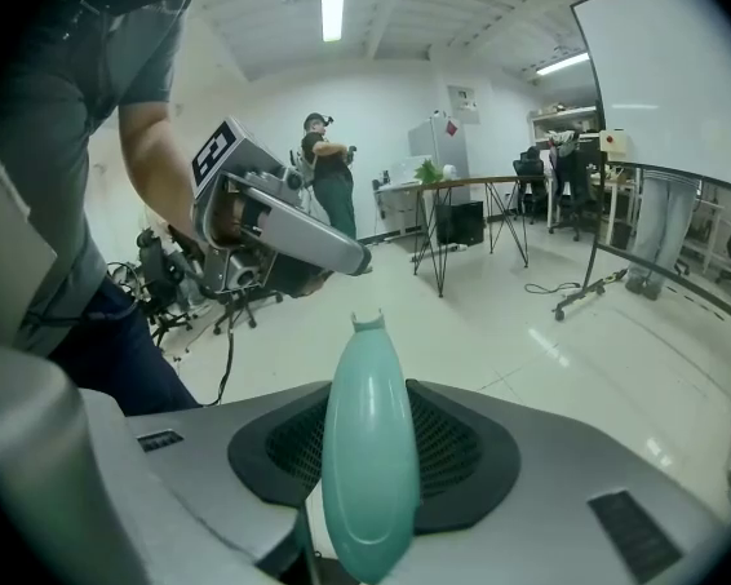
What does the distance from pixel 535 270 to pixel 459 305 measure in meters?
1.072

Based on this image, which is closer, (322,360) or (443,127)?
(322,360)

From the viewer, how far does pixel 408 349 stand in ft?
4.165

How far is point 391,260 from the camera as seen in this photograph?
9.191ft

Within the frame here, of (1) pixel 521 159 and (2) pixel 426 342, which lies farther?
(1) pixel 521 159

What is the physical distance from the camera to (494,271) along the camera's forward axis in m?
1.849

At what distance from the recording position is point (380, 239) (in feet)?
12.422

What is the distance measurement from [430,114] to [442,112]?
505 millimetres

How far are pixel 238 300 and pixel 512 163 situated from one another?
5793 millimetres

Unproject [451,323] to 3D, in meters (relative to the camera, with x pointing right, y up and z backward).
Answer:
(0.637, -0.238, -1.377)

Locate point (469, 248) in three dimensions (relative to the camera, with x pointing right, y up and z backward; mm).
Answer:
(1507, 623, -2566)

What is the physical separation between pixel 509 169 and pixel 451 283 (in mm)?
3753

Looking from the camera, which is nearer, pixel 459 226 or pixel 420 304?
pixel 420 304

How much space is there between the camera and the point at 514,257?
78.81 inches

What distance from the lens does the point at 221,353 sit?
64.80 inches

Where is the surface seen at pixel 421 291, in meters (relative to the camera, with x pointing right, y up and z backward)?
(0.553, 0.009, -1.878)

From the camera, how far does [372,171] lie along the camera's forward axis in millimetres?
3118

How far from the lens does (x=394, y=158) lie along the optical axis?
304.7 centimetres

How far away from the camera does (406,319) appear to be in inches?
61.24

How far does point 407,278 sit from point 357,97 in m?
3.270

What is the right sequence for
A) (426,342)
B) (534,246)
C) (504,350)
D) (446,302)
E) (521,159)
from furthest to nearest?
(521,159) → (534,246) → (446,302) → (426,342) → (504,350)

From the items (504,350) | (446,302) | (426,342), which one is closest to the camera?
(504,350)

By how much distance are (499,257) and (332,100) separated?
12.003ft
